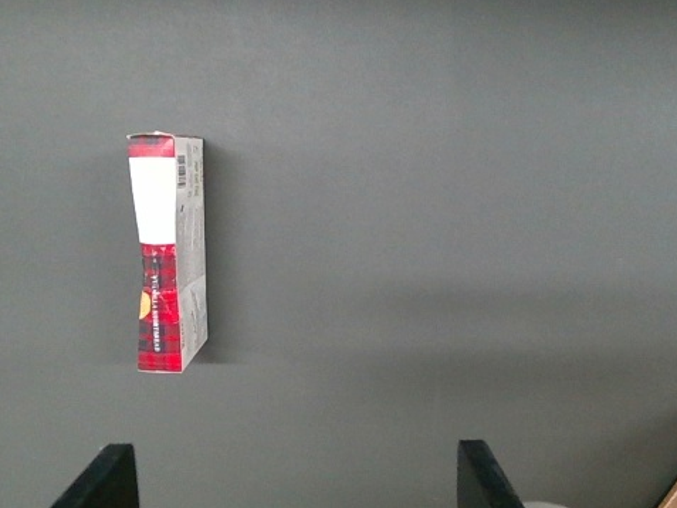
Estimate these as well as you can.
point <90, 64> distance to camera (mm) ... 508
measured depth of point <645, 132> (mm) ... 529
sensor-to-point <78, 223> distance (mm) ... 534
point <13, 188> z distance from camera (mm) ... 526
